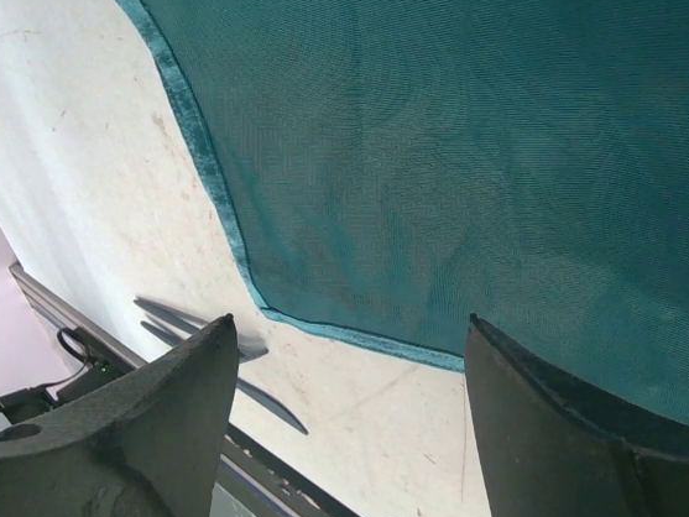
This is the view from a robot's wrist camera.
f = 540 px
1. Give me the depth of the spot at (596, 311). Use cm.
15.4 centimeters.
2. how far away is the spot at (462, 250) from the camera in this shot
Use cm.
17.6 centimeters.
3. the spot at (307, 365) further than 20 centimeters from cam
Yes.
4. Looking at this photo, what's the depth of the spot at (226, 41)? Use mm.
203 millimeters.
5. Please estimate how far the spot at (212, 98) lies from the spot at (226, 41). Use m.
0.031 meters.
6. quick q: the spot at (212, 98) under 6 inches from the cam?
No.
